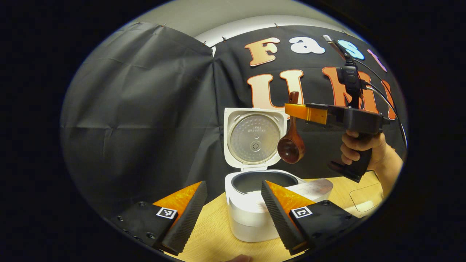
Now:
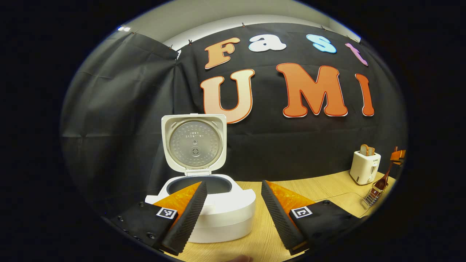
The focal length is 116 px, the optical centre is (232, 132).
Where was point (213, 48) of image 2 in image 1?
[254, 47]
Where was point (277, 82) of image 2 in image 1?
[324, 84]
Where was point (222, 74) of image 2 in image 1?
[270, 72]
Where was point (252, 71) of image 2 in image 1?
[300, 71]
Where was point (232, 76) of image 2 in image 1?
[281, 75]
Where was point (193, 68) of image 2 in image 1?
[235, 65]
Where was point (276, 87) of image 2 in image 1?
[323, 89]
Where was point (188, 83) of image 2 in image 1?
[230, 79]
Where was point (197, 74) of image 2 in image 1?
[241, 71]
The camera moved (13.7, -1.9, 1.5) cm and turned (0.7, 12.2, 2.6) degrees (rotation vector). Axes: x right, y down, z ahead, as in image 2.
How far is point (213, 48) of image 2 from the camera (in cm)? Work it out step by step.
In image 1: (254, 47)
Lens distortion: too large to triangulate
Estimated depth ≈ 65.7 cm
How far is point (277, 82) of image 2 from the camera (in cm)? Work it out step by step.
In image 1: (324, 84)
Lens distortion: too large to triangulate
Estimated depth ≈ 46.5 cm
